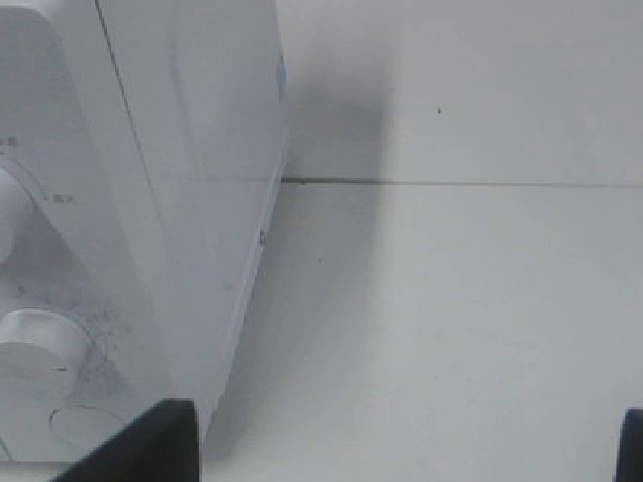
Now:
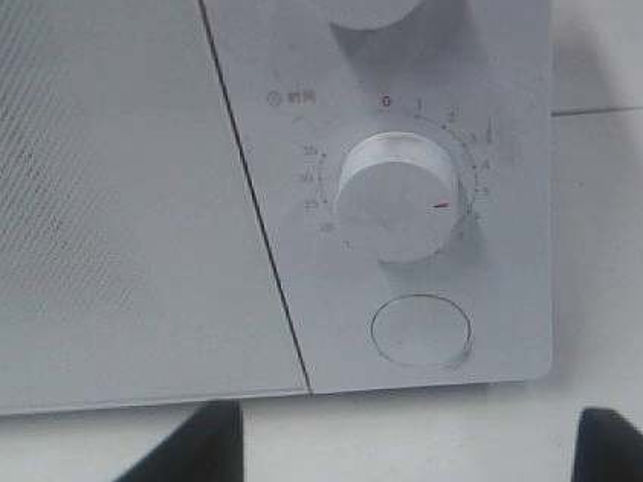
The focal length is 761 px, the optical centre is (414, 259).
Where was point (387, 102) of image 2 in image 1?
[22, 291]
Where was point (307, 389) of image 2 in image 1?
[9, 458]
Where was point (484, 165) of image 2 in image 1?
[109, 333]
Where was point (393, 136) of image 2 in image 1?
[29, 313]
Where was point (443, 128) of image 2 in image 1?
[70, 310]
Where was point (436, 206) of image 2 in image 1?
[57, 369]
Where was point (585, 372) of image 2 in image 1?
[245, 450]
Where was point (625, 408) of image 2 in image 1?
out of view
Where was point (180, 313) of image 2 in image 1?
out of view
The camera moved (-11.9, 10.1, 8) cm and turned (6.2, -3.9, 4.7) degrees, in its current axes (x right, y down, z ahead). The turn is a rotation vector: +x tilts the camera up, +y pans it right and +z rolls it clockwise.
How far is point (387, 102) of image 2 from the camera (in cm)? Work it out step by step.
In image 1: (22, 291)
Lens distortion: small
Corrected for the turn = (22, 291) rotated by (-6.2, 3.9, -4.7) degrees = (88, 401)
Shift in x = 88 − 387 = -299 px
Pixels from centre = 88 − 414 = -326 px
Depth = (focal length × move right − pixels from centre × move ahead) ÷ shift = (761 × (-11.9) − (-326) × 8) ÷ (-299) = (-9055.9 − (-2608)) ÷ (-299) = -6447.9 ÷ (-299) = 21.6 cm
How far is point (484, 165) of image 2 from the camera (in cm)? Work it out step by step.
In image 1: (109, 333)
Lens distortion: small
Corrected for the turn = (109, 333) rotated by (-6.2, 3.9, -4.7) degrees = (173, 437)
Shift in x = 173 − 484 = -311 px
Pixels from centre = 173 − 414 = -241 px
Depth = (focal length × move right − pixels from centre × move ahead) ÷ shift = (761 × (-11.9) − (-241) × 8) ÷ (-311) = (-9055.9 − (-1928)) ÷ (-311) = -7127.9 ÷ (-311) = 22.9 cm
